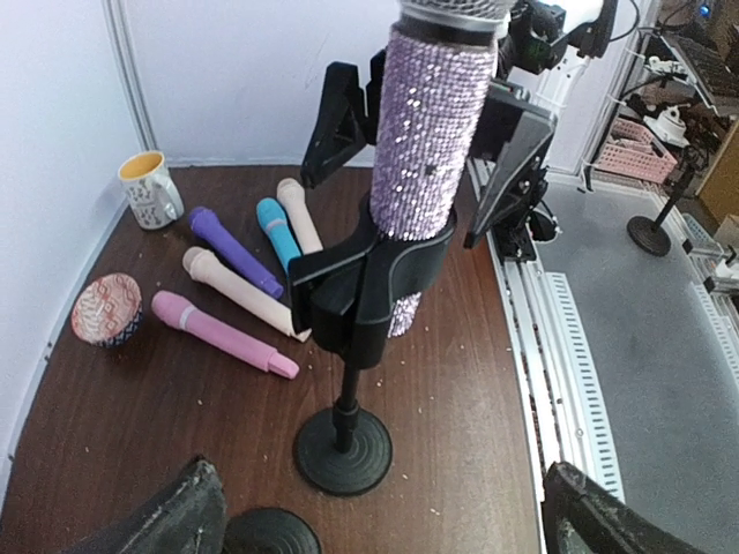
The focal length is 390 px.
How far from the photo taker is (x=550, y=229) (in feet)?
2.22

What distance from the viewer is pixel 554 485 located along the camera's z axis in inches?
3.37

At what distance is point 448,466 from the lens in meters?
0.42

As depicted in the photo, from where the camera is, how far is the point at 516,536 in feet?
1.19

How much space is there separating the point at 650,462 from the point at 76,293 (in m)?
0.94

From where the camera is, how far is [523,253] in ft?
2.06

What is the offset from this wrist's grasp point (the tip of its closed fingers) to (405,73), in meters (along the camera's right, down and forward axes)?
(0.009, -0.134, 0.038)

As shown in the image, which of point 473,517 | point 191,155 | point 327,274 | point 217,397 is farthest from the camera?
point 191,155

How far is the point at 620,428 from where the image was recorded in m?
0.45

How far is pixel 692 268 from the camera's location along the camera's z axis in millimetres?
658

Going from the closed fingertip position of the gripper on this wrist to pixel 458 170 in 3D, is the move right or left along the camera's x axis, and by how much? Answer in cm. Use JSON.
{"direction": "right", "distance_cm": 3.3}

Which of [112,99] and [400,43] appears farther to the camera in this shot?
[112,99]

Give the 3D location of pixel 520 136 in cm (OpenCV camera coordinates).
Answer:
(7.3, -7.9, 18.4)

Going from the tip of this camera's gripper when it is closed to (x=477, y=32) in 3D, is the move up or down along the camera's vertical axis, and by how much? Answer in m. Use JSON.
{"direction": "up", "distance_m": 0.146}

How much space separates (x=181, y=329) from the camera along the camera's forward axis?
0.50 m

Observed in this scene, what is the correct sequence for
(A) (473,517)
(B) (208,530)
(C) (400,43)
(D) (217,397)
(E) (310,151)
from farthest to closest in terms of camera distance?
1. (D) (217,397)
2. (A) (473,517)
3. (E) (310,151)
4. (C) (400,43)
5. (B) (208,530)

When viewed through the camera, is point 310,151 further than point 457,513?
No

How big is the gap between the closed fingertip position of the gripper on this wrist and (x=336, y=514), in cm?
34.6

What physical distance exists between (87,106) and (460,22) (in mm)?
736

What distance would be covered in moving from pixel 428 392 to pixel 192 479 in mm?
419

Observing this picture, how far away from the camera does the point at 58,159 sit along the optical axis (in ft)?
1.56

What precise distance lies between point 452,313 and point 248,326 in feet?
0.95

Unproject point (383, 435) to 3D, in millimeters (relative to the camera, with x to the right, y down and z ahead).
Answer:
(4, 169, 428)

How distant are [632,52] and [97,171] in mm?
1066

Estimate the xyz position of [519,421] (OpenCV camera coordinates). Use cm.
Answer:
(17.6, 16.9, 45.4)

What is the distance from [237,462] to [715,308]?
885 millimetres
